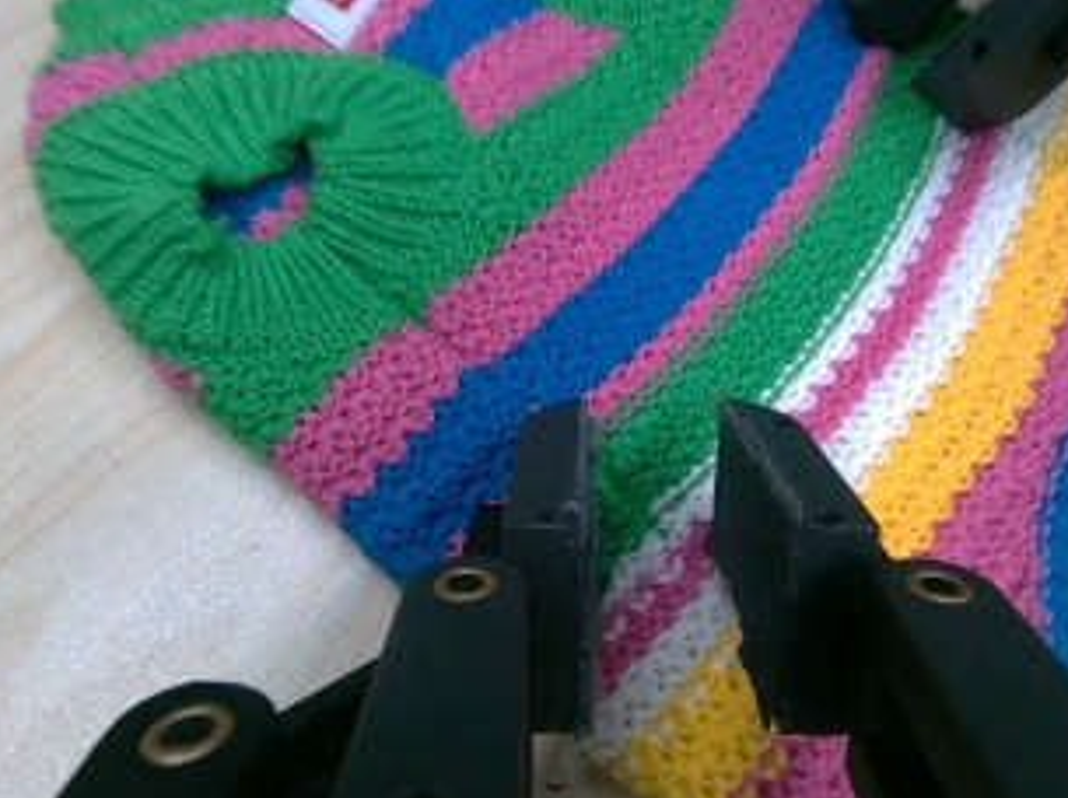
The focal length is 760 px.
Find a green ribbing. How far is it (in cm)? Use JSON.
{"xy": [260, 313], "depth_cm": 10.0}
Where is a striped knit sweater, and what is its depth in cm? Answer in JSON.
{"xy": [628, 201], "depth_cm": 11.8}
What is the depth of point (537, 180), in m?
0.117
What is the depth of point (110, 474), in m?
0.111
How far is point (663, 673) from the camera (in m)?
0.090
